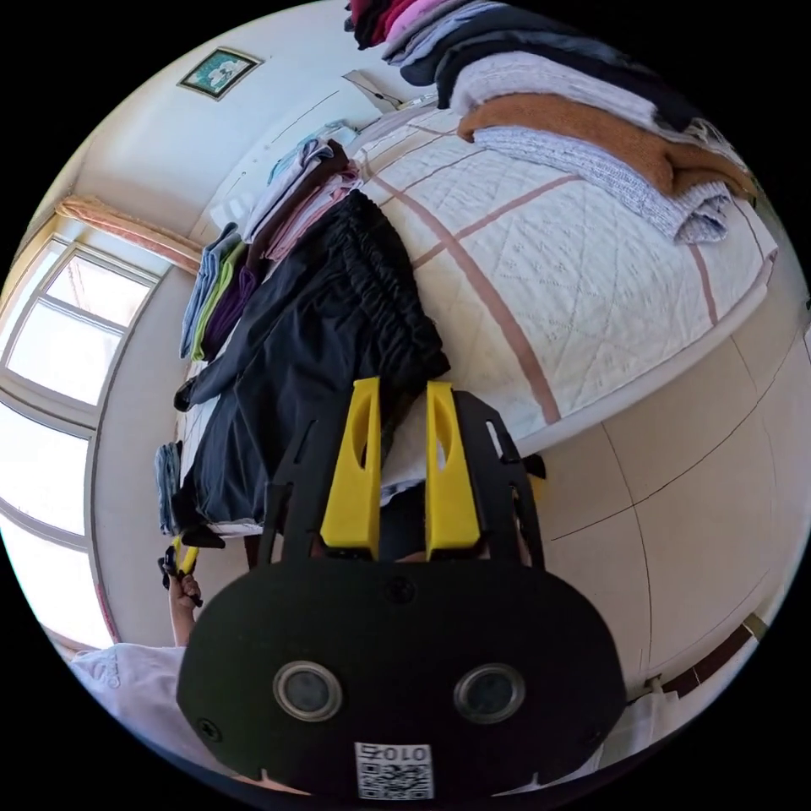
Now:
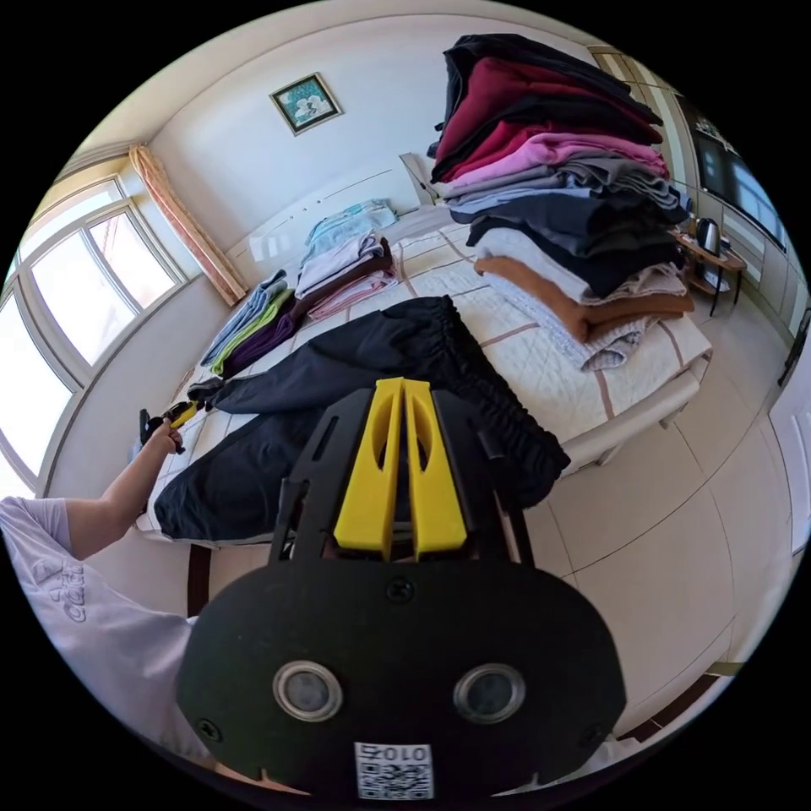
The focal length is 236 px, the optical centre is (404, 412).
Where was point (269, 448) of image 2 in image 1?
[244, 435]
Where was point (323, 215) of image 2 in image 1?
[277, 158]
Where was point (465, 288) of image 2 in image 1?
[452, 159]
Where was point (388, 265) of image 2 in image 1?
[343, 165]
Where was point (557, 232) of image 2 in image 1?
moved
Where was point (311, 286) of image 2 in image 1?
[258, 224]
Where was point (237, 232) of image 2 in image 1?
[194, 211]
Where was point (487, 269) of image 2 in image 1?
[476, 126]
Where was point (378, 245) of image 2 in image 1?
[323, 146]
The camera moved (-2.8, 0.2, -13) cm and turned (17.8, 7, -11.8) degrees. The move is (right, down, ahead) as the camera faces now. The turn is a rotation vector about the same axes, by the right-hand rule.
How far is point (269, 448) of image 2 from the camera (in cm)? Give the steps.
In image 1: (244, 435)
Lens distortion: too large to triangulate
Estimated depth ≈ 36.7 cm
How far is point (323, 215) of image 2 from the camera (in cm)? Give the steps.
In image 1: (277, 158)
Lens distortion: too large to triangulate
Estimated depth ≈ 151.7 cm
